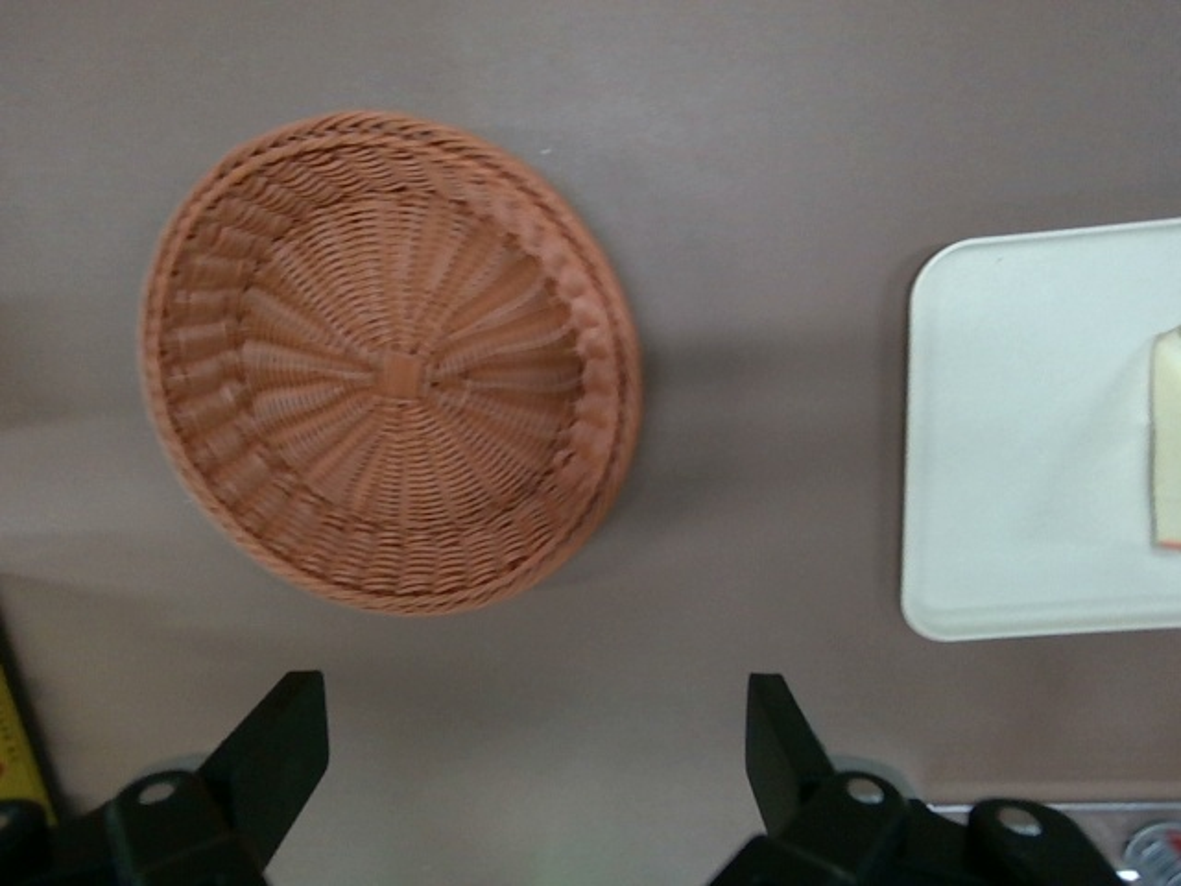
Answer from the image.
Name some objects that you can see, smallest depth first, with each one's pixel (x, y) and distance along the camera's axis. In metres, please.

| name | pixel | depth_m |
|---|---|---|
| brown wicker basket | [382, 353] | 0.450 |
| white plastic tray | [1028, 508] | 0.467 |

